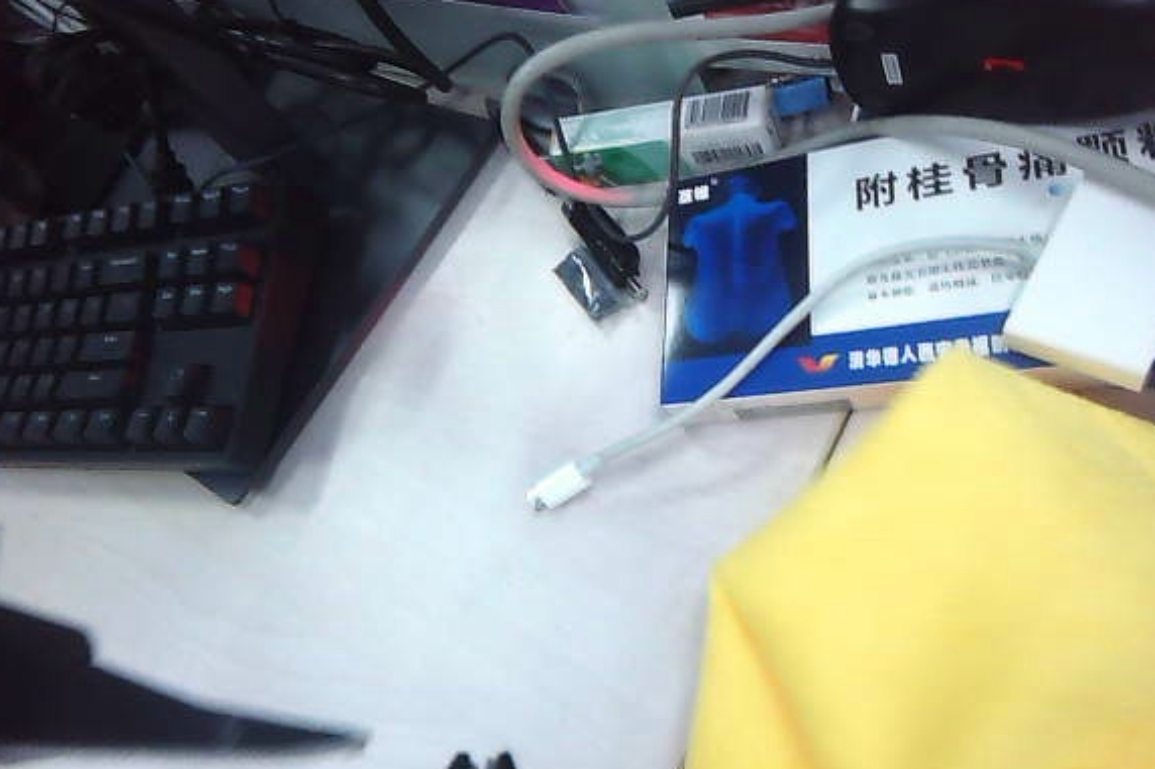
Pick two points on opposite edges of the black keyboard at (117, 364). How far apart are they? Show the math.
Physical size ~ 13.1 cm
Edge pixels: (117, 206), (117, 465)
Size in pixels = 465 - 206 = 259 px
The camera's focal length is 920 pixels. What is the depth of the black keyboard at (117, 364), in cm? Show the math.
Distance from the camera = focal length * physical size / size in pixels = 920 * 13.1 / 259 = 46.5 cm
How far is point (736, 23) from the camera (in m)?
0.33
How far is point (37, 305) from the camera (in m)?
0.48
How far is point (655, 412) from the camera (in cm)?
35.4
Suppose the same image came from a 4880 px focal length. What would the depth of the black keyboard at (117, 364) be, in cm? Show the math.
Distance from the camera = focal length * physical size / size in pixels = 4880 * 13.1 / 259 = 246.8 cm
